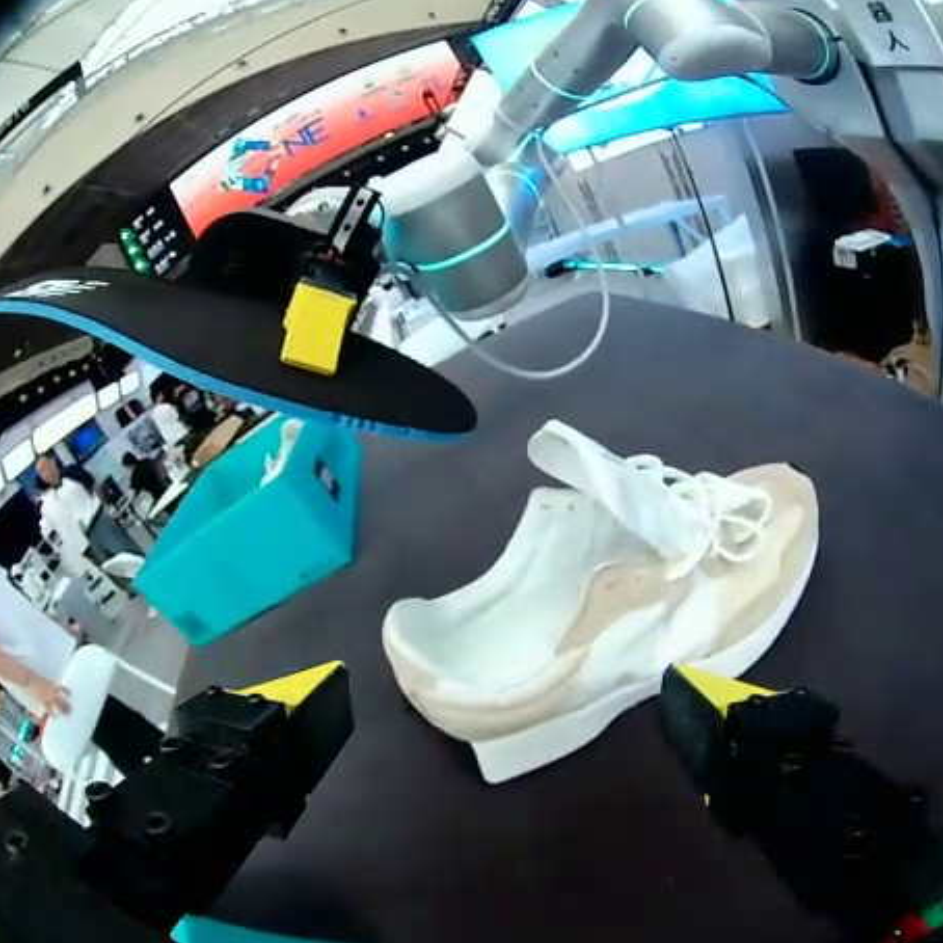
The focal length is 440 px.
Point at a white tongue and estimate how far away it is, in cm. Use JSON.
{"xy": [638, 499], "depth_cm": 17.6}
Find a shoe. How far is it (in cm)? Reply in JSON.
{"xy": [647, 568], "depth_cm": 19.0}
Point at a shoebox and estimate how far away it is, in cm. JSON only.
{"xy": [246, 541], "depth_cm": 44.0}
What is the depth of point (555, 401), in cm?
60.1
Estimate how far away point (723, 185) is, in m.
1.877
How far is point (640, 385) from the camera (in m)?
0.540
